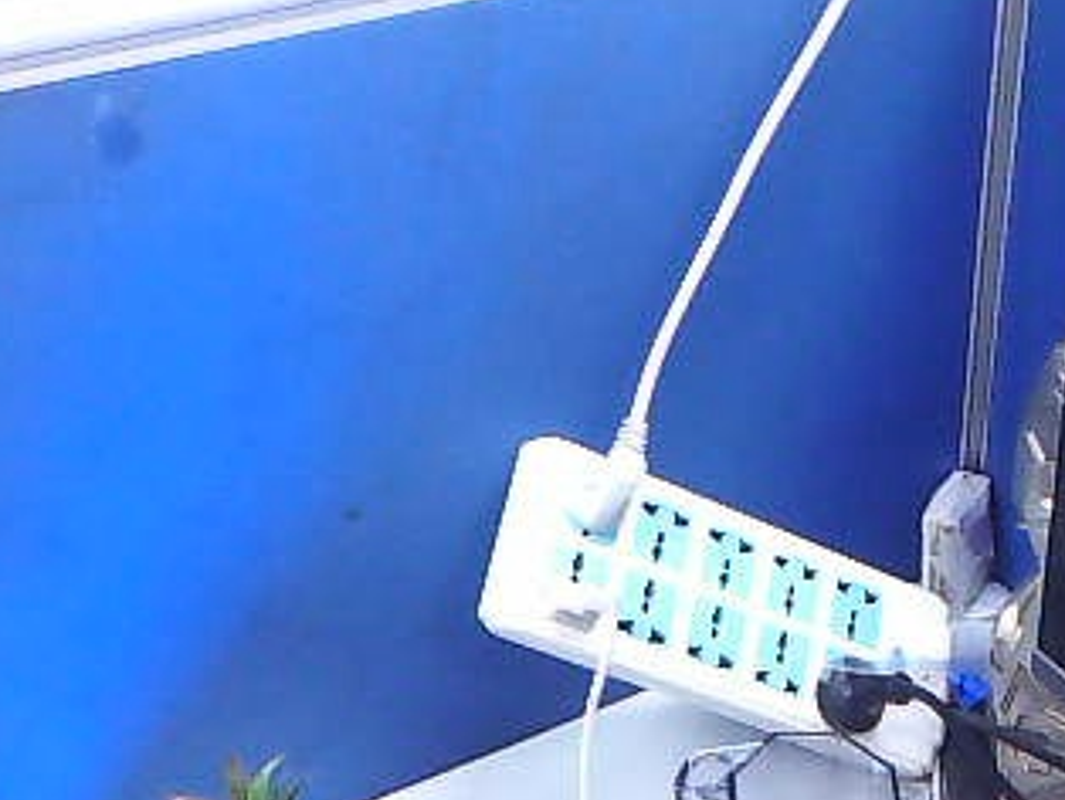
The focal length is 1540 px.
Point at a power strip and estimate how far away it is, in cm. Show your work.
Location: (734, 608)
Opposite edges: (678, 692), (749, 516)
Span in pixels = sqrt((749 - 678)^2 + (692 - 516)^2) = 190 px
True span ≈ 10.1 cm
Distance from the camera = focal length * true span / span in pixels = 1540 * 10.1 / 190 = 81.9 cm
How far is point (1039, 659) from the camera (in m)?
0.681
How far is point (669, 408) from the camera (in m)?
0.820
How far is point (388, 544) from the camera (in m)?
0.766
